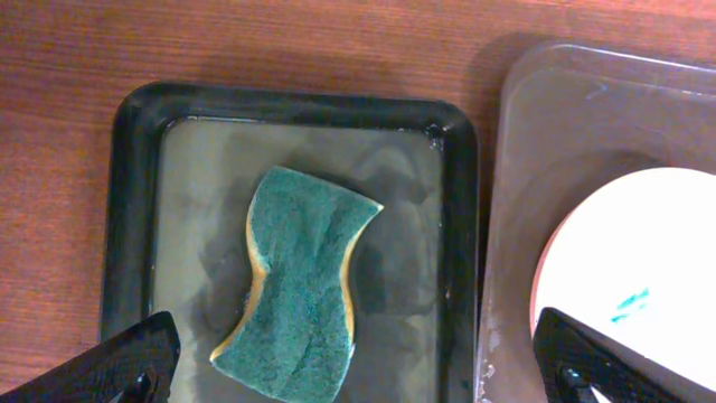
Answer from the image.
- the black tray at (132, 225) camera distance: 19.5cm
- viewer distance to the sponge at (300, 284): 19.4cm
- depth reading for point (339, 337): 19.1cm
- point (156, 264) depth from viewpoint: 21.2cm
- camera proximity point (264, 240) vs point (420, 148): point (264, 240)
- point (123, 291) depth (from camera): 18.8cm
